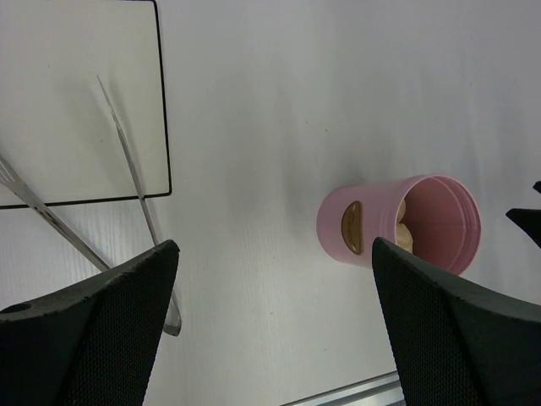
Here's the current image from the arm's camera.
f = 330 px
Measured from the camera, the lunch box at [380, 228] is 0.309 m away.
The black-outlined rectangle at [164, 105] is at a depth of 0.375 m.
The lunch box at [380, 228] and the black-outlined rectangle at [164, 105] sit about 0.270 m from each other.
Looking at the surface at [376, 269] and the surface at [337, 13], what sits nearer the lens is the surface at [376, 269].
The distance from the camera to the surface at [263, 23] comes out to 0.421 m.
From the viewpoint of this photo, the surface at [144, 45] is 0.369 m away.
